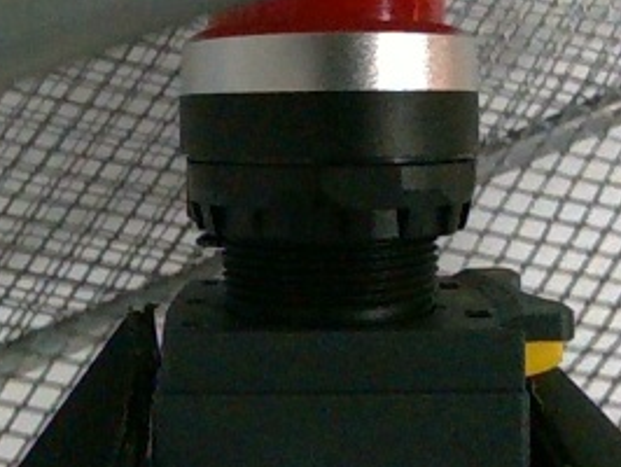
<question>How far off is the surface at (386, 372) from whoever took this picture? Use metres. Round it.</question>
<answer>Somewhere near 0.08 m.</answer>
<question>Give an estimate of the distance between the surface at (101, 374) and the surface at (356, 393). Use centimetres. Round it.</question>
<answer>2 cm or so.</answer>
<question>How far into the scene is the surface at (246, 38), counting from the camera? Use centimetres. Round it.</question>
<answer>Looks like 8 cm.</answer>
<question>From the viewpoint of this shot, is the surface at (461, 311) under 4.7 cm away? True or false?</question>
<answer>false</answer>
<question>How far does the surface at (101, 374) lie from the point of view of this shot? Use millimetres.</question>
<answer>86 mm or so.</answer>
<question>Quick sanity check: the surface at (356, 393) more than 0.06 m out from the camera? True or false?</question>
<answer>true</answer>
